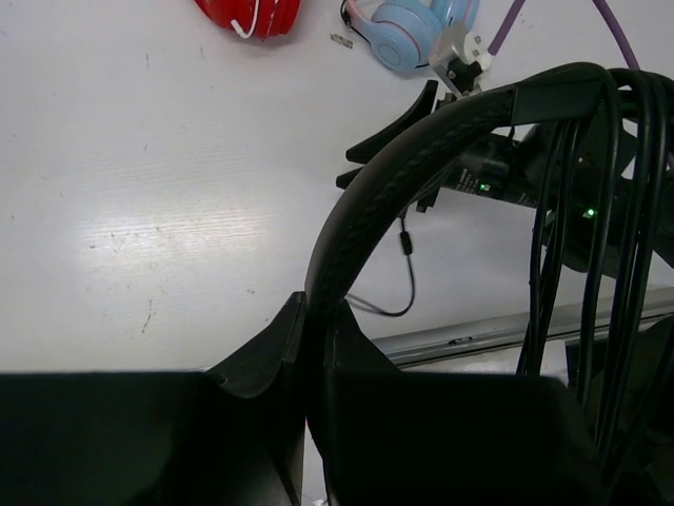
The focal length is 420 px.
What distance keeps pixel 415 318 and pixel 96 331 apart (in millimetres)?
389

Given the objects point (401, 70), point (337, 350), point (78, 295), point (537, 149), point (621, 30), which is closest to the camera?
point (337, 350)

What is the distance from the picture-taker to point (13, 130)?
463mm

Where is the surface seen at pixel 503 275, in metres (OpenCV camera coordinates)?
(0.228, 0.026, 0.564)

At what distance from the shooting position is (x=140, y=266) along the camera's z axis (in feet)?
1.597

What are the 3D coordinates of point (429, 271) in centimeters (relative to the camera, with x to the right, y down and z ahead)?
(12.1, 1.9, 54.6)

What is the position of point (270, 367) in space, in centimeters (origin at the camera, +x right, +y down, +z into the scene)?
(-1.3, 2.2, 8.2)

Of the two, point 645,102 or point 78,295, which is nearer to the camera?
point 645,102

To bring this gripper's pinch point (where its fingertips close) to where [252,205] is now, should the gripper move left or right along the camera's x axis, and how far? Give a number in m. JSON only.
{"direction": "left", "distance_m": 0.098}

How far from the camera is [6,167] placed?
462mm

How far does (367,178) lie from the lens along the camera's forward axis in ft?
0.353

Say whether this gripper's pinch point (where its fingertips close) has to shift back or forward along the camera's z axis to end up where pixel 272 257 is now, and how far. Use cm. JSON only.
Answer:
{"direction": "forward", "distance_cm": 36.3}

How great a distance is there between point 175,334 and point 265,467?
47.2cm

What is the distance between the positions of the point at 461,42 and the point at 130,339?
46.0 cm

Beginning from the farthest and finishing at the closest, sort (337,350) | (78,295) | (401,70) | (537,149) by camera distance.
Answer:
(401,70)
(78,295)
(537,149)
(337,350)

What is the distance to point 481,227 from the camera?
0.558 metres

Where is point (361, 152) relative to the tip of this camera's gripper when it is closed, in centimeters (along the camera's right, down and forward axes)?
(3.2, -12.8, 29.3)

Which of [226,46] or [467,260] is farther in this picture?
[467,260]

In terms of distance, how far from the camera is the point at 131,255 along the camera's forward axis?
485 mm

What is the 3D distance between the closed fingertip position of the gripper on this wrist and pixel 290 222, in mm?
375

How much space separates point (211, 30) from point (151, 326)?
1.197 ft

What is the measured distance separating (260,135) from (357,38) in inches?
7.07

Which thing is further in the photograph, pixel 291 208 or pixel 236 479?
pixel 291 208

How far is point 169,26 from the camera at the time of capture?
1.612 ft

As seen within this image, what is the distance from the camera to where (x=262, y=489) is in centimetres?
6.5

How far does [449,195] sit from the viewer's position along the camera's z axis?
1.805 feet

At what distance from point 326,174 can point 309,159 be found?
0.095ft
